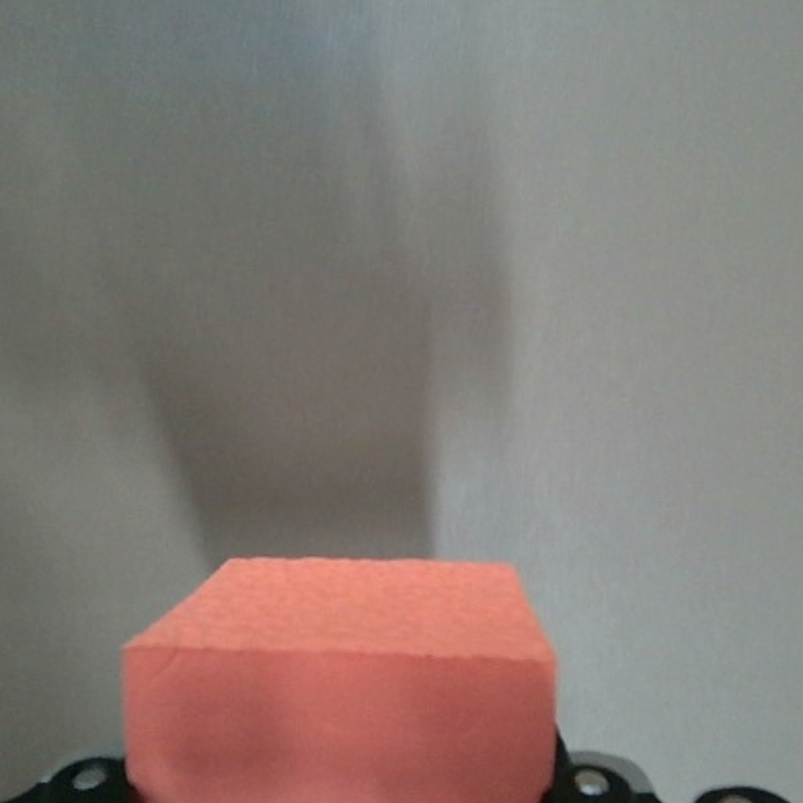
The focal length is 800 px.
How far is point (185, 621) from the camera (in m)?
0.12
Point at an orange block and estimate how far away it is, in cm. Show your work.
Position in the image: (339, 730)
Endpoints: (126, 737), (553, 737)
Apparent size = 553 - 126 = 427 px
Actual size ~ 5.7 cm
Distance from the camera = focal length * actual size / apparent size = 800 * 5.7 / 427 = 10.7 cm
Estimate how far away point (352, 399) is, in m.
0.21
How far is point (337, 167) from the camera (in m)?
0.20
